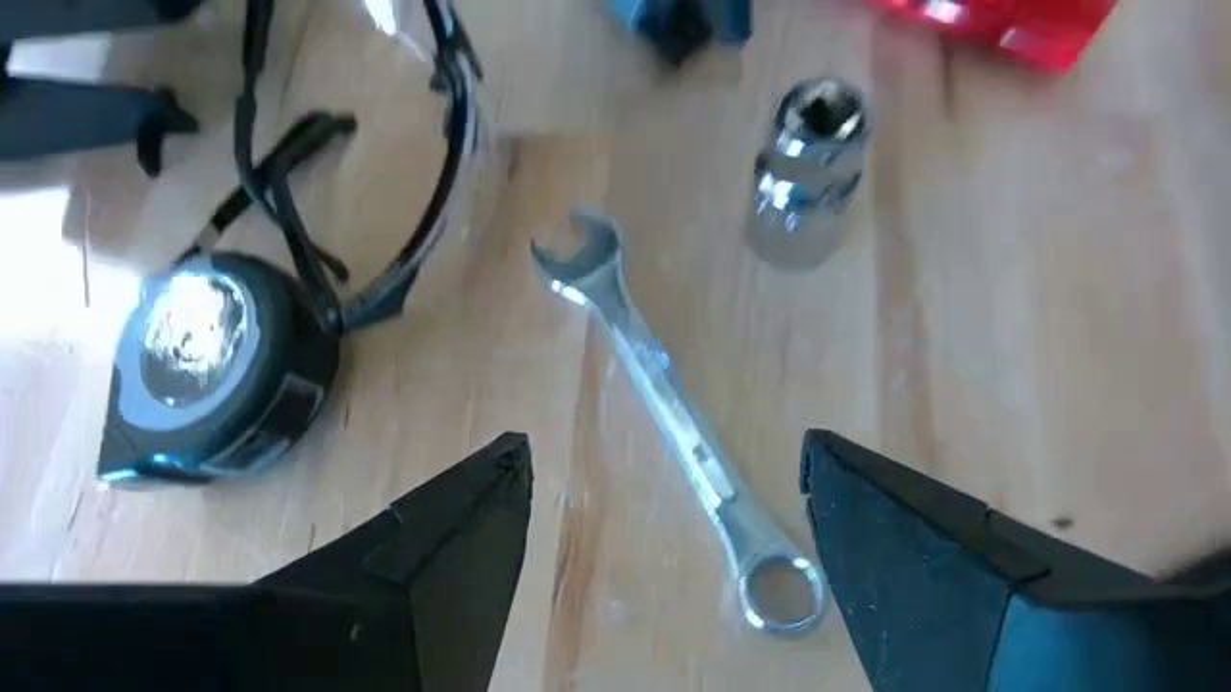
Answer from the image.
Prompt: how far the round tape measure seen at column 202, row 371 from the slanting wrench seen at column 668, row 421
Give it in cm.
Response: 13

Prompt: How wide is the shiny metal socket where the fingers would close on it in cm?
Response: 3

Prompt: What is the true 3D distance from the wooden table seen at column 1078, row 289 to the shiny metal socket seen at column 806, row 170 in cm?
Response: 10

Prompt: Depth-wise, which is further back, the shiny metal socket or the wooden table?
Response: wooden table

